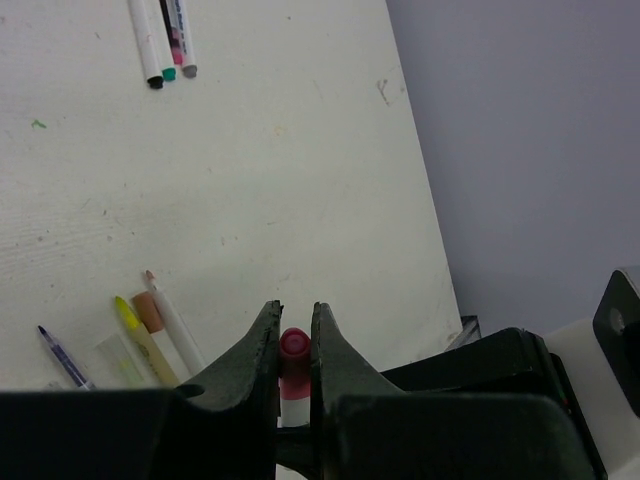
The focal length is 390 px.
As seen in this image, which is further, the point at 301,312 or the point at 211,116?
the point at 211,116

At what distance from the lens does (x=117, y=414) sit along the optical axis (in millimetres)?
32

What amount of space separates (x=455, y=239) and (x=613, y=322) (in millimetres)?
627

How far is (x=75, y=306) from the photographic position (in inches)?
10.09

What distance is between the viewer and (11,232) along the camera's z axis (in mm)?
236

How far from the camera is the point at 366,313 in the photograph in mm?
501

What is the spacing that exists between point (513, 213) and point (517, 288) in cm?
13.7

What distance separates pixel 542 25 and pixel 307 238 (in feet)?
1.69

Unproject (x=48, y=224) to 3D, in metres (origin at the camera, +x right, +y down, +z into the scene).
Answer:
(-0.181, -0.012, 0.251)

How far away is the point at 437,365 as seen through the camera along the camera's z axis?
171mm

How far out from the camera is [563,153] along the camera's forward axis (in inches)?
24.30

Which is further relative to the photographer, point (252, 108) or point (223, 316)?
point (252, 108)

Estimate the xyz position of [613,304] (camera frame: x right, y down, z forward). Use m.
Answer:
(0.105, 0.022, 0.141)

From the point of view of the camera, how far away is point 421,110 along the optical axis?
0.74 metres

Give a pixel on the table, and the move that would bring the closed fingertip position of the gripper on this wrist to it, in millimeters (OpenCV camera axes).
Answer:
[230, 200], offset (-81, -64, 216)

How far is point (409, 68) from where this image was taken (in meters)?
0.74

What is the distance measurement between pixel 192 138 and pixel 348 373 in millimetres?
314

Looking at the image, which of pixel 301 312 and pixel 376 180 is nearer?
pixel 301 312
